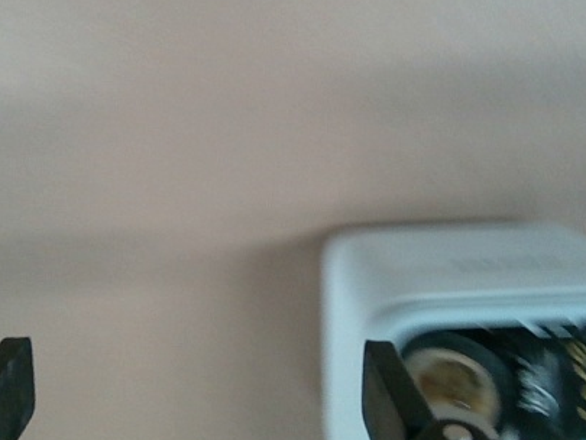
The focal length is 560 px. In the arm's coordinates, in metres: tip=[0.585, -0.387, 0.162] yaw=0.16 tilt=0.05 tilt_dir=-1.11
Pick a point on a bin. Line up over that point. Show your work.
Bin: pixel (489, 274)
Spot straight below the gripper: (211, 230)
Gap right in the picture ≈ 0.124 m
Gap up in the picture ≈ 0.000 m
Picture right, in the arm's axes = (cos(yaw), sin(yaw)) = (cos(0.16), sin(0.16)) = (0.987, 0.159)
Picture up, in the arm's axes = (-sin(yaw), cos(yaw)) = (-0.159, 0.987)
Move = gap right * picture right + gap up * picture up = 0.124 * (0.987, 0.159) + 0.000 * (-0.159, 0.987) = (0.122, 0.020) m
Goal = tip + move = (0.585, -0.387) + (0.122, 0.020) = (0.707, -0.367) m
Distance to move = sqrt(0.122^2 + 0.020^2) = 0.124 m
Lined up before the move (within 0.02 m)? 0.124 >= 0.02, so no
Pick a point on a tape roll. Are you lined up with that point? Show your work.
Tape roll: pixel (446, 377)
Spot straight below the gripper: (211, 230)
Gap right in the picture ≈ 0.097 m
Gap up in the picture ≈ -0.034 m
Picture right, in the arm's axes = (cos(yaw), sin(yaw)) = (cos(0.16), sin(0.16)) = (0.987, 0.159)
Picture up, in the arm's axes = (-sin(yaw), cos(yaw)) = (-0.159, 0.987)
Move = gap right * picture right + gap up * picture up = 0.097 * (0.987, 0.159) + (-0.034) * (-0.159, 0.987) = (0.101, -0.018) m
Goal = tip + move = (0.585, -0.387) + (0.101, -0.018) = (0.686, -0.405) m
Distance to move = sqrt(0.101^2 + (-0.018)^2) = 0.103 m
Lined up (within 0.02 m)? 0.103 >= 0.02, so no
